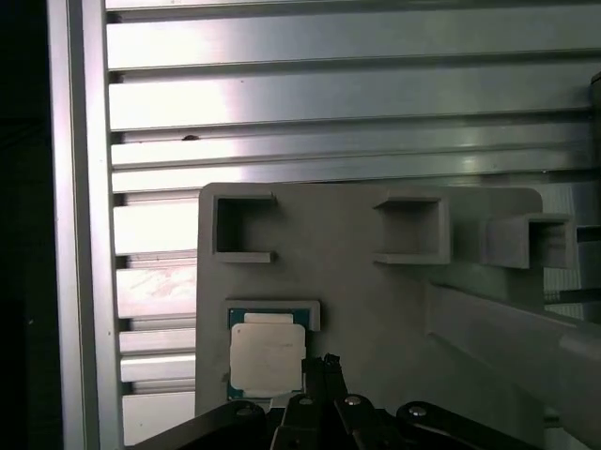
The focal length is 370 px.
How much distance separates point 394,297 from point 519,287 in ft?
0.265

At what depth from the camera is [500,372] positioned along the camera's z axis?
0.482ft

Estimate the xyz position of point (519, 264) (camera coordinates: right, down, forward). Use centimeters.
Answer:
(11.8, 1.9, 19.7)

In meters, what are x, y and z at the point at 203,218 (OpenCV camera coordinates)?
(-0.059, -0.006, 0.232)

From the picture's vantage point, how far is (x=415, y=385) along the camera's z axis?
0.756 feet

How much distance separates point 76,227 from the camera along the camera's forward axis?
0.772ft

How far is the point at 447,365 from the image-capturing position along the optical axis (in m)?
0.231

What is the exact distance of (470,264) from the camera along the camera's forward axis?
234mm

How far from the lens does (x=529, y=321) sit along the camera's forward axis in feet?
0.425

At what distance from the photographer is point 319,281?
231 mm

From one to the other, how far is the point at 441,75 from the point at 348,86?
0.204 ft

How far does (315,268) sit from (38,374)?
3.857ft

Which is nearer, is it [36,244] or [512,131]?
[512,131]

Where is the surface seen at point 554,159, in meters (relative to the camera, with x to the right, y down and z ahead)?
(0.169, -0.046, 0.243)

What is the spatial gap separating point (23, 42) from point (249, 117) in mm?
1213

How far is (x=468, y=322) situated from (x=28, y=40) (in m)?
1.365

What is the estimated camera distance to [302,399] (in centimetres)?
11.4

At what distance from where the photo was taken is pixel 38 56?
3.472ft

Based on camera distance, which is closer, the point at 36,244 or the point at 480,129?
the point at 480,129

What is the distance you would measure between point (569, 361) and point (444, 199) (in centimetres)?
10.5
